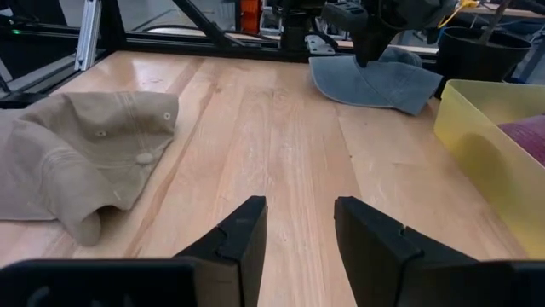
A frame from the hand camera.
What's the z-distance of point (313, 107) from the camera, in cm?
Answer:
41.0 cm, roughly.
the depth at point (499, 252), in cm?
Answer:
Looks like 22.8 cm.
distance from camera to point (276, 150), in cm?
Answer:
It's roughly 32.2 cm from the lens.
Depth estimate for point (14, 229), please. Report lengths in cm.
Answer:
21.7 cm or so.
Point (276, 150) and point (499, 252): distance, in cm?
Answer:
Close to 22.6 cm.
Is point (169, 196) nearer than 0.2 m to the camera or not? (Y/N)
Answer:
N
